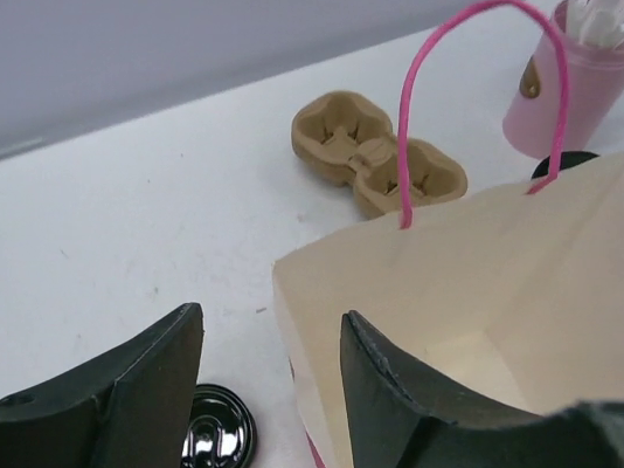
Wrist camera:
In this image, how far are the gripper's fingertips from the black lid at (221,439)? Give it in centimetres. about 29.6 cm
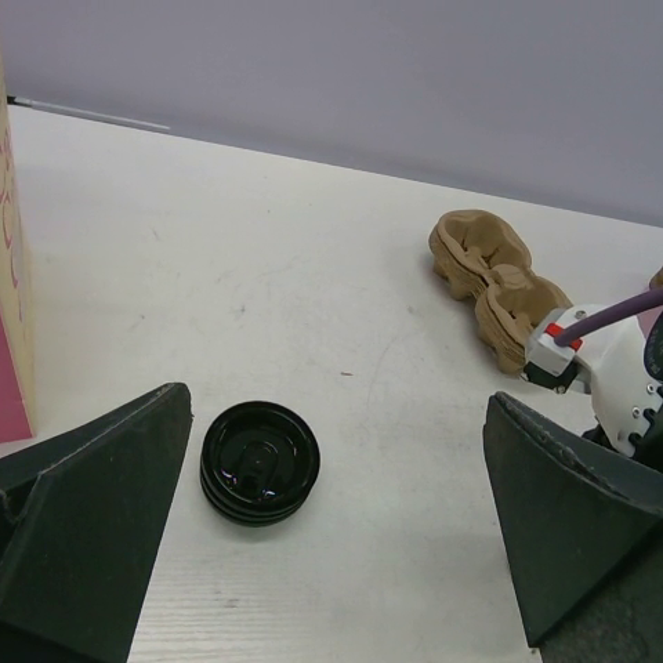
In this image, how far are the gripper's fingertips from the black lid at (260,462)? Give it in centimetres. about 28.6 cm
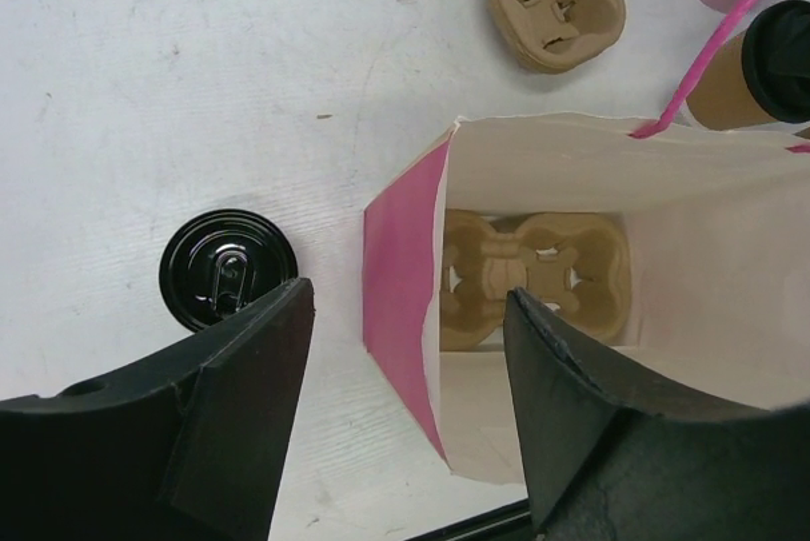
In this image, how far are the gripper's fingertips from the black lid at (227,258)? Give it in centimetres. about 25.6 cm
